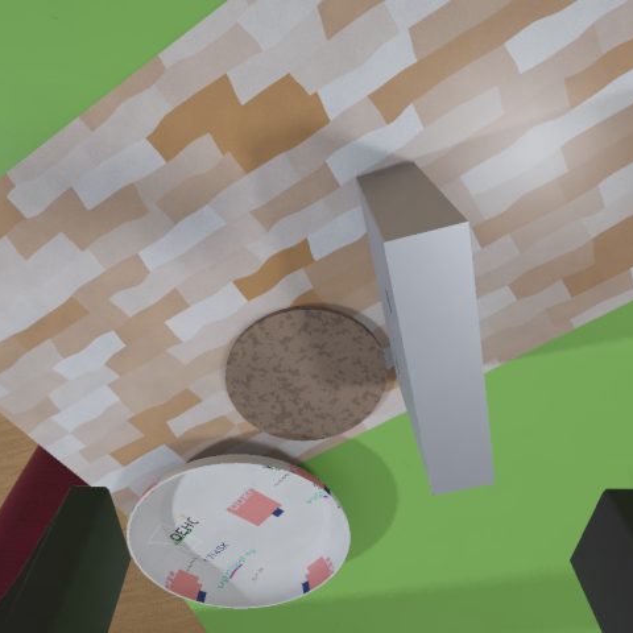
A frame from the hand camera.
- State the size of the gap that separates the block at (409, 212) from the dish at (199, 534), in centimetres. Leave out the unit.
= 7.0
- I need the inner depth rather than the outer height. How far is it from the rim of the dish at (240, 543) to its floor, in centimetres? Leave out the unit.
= 1.7
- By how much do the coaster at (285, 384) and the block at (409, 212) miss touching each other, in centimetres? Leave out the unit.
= 0.4
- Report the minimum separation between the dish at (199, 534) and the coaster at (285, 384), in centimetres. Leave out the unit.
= 1.2
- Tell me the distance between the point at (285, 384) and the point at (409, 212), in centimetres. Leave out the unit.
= 13.1
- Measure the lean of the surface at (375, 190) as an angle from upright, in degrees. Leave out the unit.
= 0
